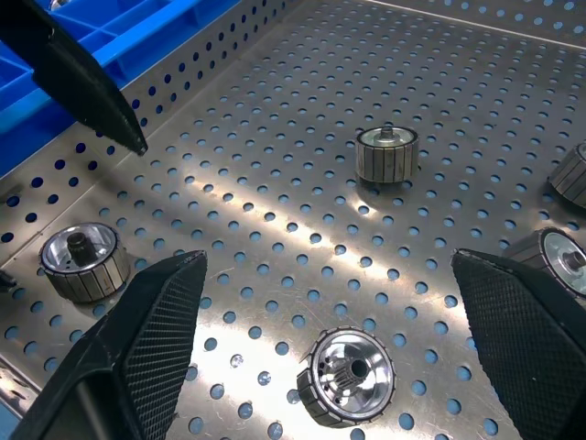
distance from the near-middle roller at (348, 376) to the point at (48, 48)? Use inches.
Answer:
From the near-middle roller at (348, 376) to the point at (48, 48) it is 7.2 inches.
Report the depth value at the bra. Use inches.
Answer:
I'd need a view that shows the bra, and this one doesn't.
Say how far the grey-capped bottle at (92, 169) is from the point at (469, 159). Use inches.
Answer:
I don't see any grey-capped bottle in this image.
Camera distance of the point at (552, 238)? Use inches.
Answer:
The range from the camera to the point at (552, 238) is 7.2 inches.
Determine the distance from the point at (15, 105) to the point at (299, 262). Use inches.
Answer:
The Euclidean distance from the point at (15, 105) to the point at (299, 262) measures 7.1 inches.
